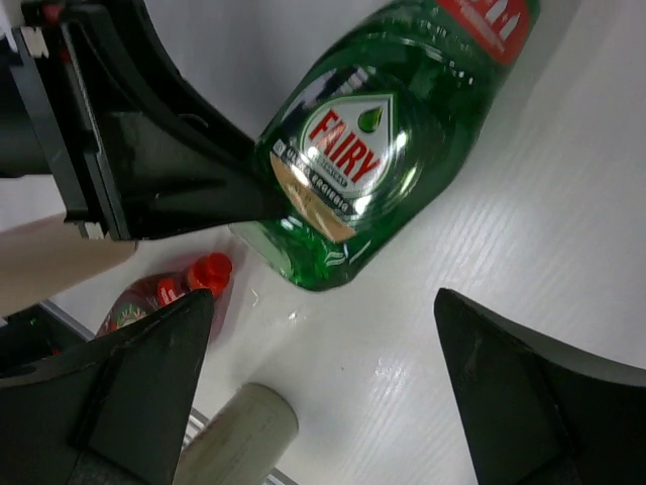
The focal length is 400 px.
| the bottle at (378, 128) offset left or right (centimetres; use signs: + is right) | 2.4 |
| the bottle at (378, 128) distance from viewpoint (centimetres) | 17.3 |
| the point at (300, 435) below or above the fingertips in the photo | below |
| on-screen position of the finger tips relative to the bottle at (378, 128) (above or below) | below |
